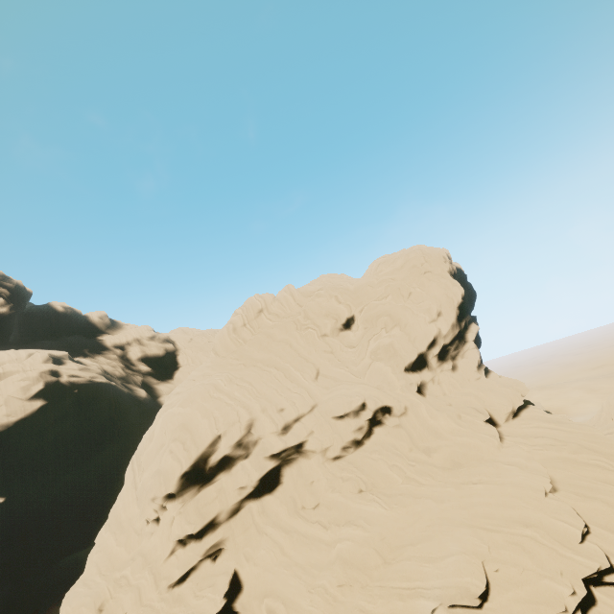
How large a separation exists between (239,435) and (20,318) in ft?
267

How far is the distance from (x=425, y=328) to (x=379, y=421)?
34.1ft

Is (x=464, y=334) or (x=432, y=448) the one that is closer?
(x=432, y=448)

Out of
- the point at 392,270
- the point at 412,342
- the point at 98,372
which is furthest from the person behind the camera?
the point at 98,372

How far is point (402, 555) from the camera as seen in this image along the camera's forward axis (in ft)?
68.4

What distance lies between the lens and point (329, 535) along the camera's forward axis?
2444 centimetres

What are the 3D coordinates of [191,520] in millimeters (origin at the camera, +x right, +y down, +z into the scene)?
(-10020, 18502, 26609)

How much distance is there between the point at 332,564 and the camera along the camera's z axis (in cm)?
2238

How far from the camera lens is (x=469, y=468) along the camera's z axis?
24.2 metres

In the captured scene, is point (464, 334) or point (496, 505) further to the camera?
point (464, 334)

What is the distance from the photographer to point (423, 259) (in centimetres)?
3678

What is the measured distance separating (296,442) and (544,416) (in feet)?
72.6

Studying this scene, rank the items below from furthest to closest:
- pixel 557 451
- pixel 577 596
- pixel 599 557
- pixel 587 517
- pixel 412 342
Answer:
pixel 412 342 → pixel 557 451 → pixel 587 517 → pixel 599 557 → pixel 577 596

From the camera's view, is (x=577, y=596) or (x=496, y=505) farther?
(x=496, y=505)

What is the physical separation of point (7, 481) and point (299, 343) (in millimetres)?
49517

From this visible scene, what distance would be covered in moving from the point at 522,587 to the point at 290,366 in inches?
947

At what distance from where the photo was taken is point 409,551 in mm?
20797

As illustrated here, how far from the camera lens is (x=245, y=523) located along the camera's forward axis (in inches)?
1053

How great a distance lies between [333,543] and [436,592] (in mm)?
8110

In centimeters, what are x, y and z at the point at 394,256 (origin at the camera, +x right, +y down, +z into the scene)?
(1216, -698, 4253)

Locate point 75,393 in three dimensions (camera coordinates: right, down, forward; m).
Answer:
(-43.70, 16.38, 57.91)

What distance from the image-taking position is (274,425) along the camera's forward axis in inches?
1130

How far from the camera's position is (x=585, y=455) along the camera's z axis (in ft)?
74.9
